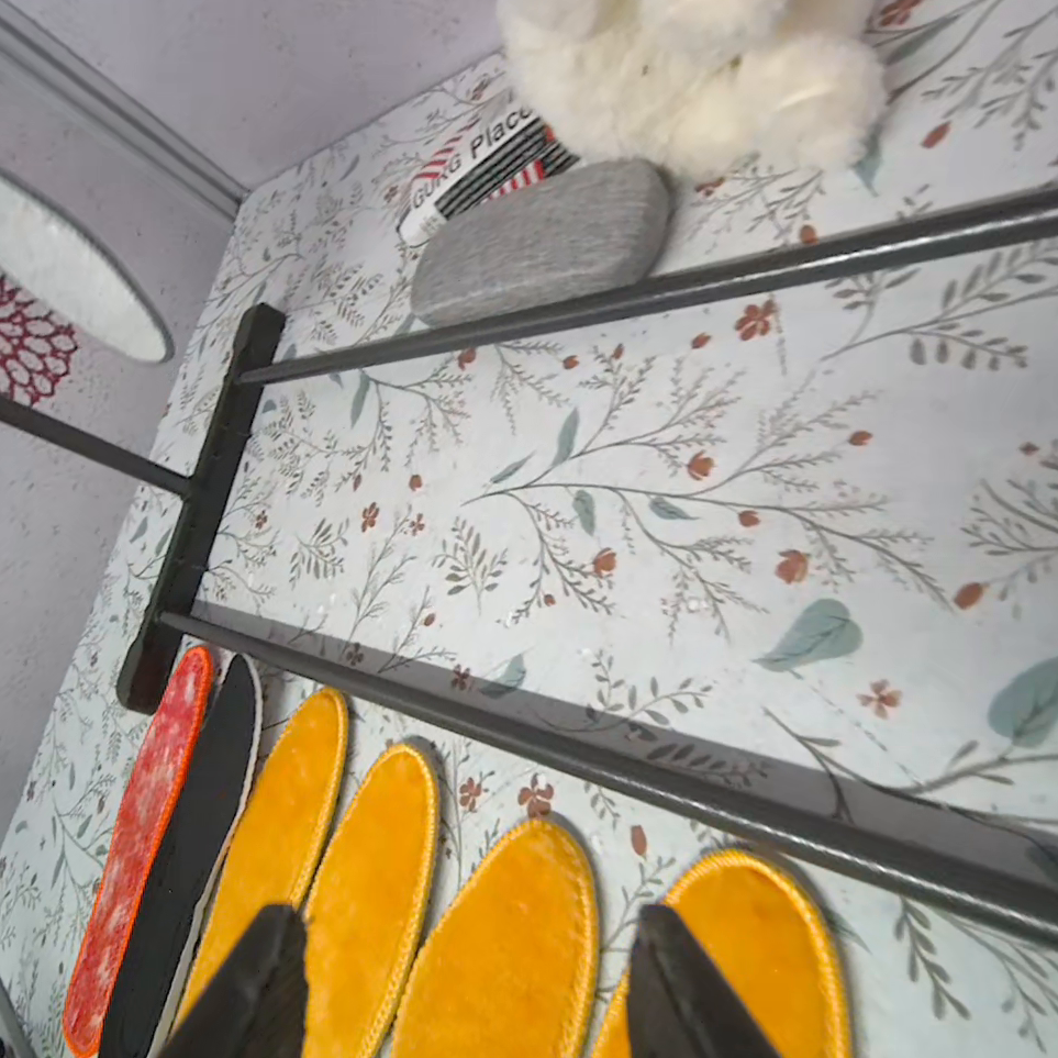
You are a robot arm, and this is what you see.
Q: Let's figure out how wide the grey pouch is.
A: Approx. 2.4 in.
